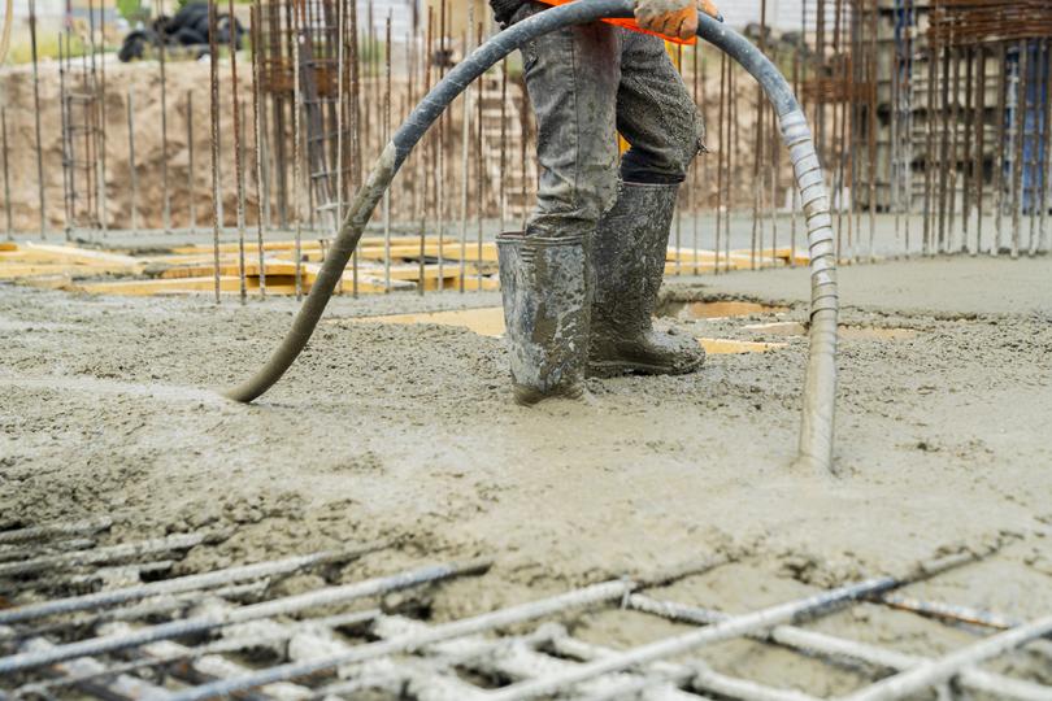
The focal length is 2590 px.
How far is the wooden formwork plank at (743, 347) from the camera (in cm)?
747.7
